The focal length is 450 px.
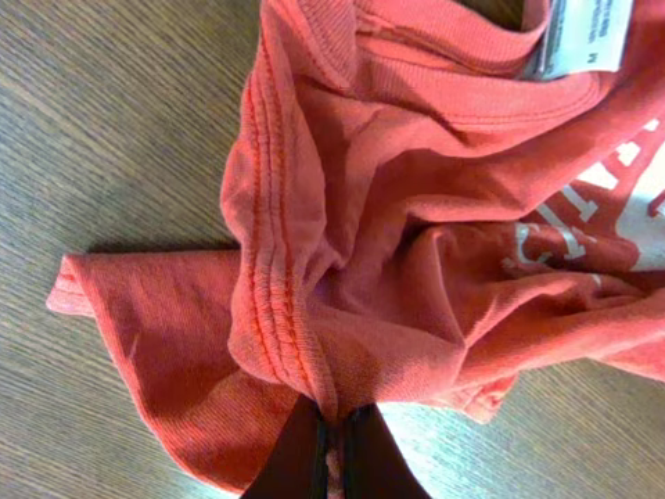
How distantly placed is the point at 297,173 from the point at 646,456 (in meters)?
0.276

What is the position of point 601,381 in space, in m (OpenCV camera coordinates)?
(0.141, 0.069, 0.231)

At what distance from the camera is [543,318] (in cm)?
18.4

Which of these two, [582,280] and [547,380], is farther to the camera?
[547,380]

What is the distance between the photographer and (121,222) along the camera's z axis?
158mm

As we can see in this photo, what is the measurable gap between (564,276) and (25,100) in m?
0.204

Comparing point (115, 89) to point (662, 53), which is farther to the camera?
point (662, 53)

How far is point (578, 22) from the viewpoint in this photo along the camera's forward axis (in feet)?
0.487

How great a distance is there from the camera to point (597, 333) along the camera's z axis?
18.2cm

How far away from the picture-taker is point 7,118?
14.1 cm

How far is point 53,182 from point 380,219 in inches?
4.38

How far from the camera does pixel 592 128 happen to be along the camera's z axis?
0.555 feet

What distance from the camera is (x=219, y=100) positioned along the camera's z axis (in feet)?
0.498

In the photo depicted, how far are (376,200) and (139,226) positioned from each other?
8.5 centimetres

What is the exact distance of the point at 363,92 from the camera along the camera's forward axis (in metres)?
0.155

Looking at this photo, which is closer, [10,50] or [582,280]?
[10,50]

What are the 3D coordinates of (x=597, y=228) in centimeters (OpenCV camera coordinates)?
(11.4, -0.9, 18.9)
